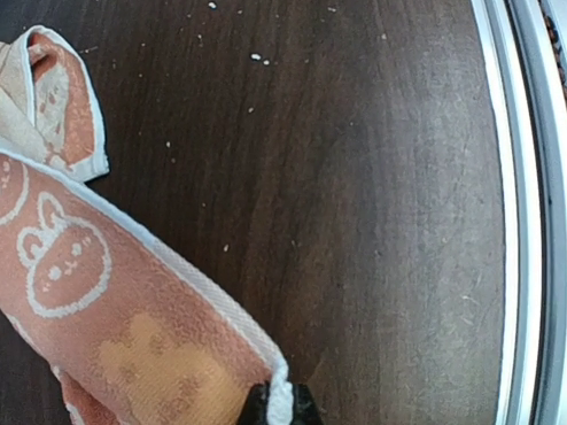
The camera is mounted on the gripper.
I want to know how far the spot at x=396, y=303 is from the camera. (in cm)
16cm
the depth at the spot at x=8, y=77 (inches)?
8in
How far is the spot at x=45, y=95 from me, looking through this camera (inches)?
8in
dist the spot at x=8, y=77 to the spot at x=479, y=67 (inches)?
11in
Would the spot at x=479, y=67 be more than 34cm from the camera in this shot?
no
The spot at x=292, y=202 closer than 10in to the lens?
yes
